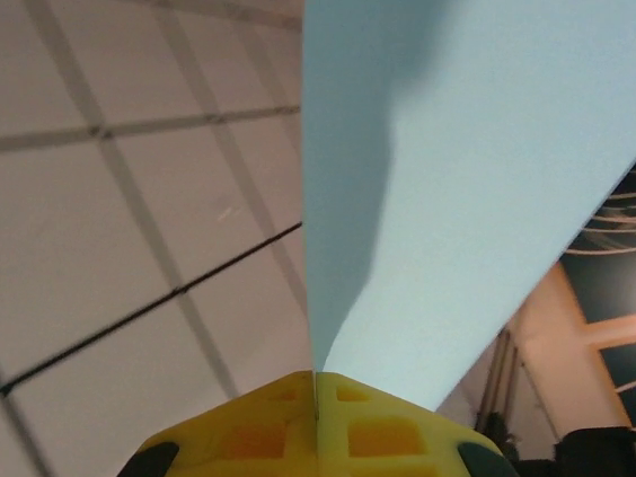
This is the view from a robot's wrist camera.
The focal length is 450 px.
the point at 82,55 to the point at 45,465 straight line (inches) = 8.4
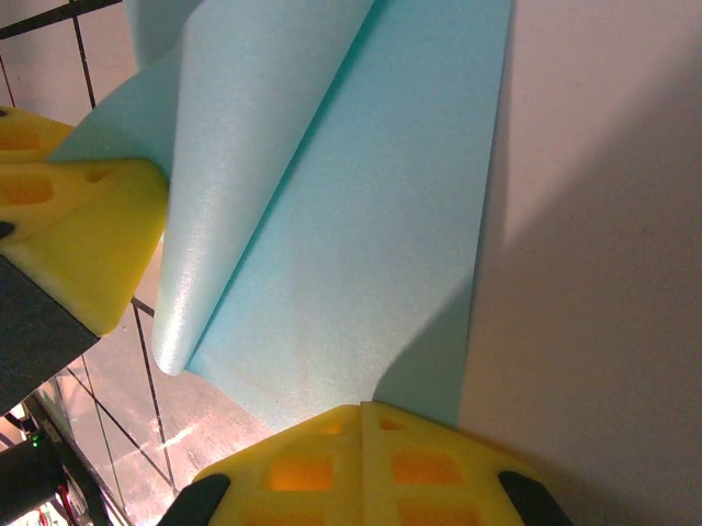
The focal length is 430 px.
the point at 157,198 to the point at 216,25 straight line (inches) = 2.1
